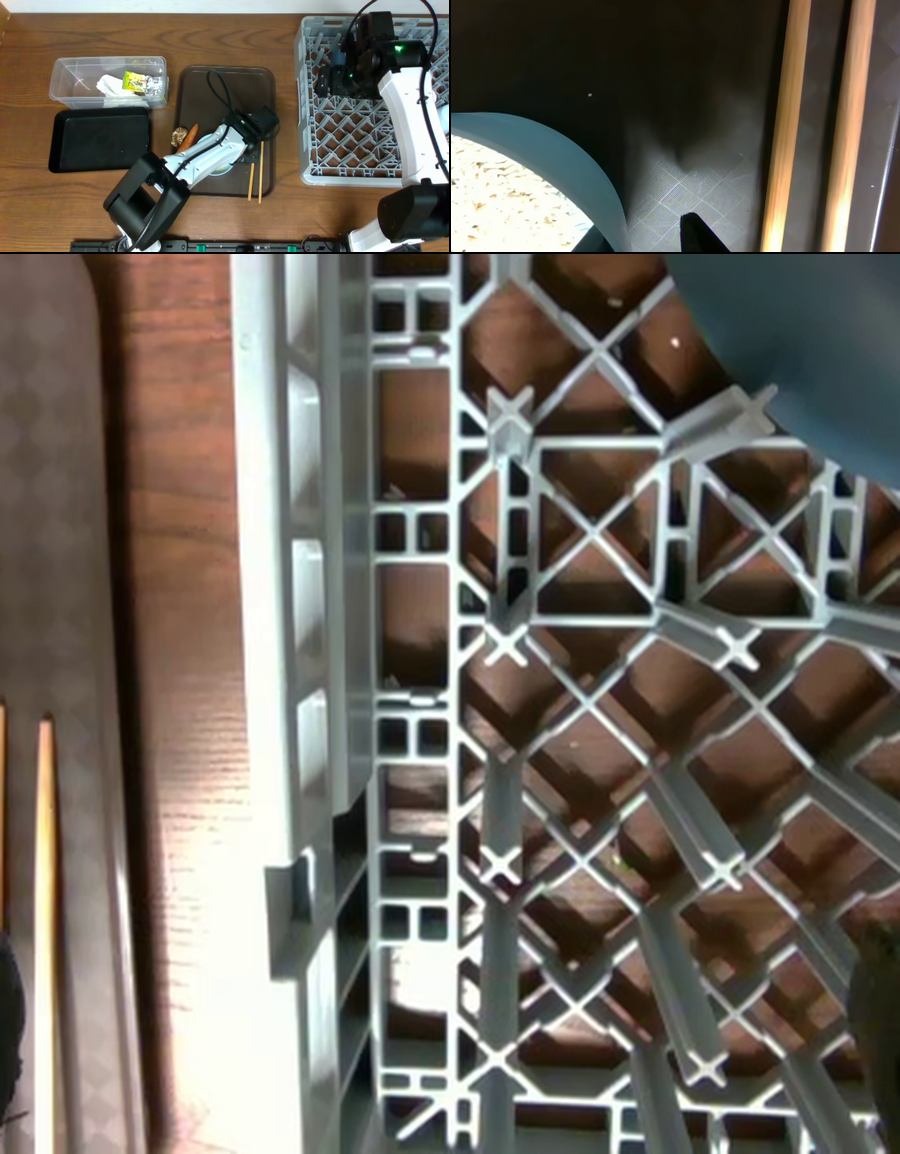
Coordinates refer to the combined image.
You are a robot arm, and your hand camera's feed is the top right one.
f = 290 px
[INFO] fingertip plane to the small light blue cup @ (x=568, y=158) (cm): 1
[INFO] the small light blue cup @ (x=568, y=158) left-right relation to gripper: left
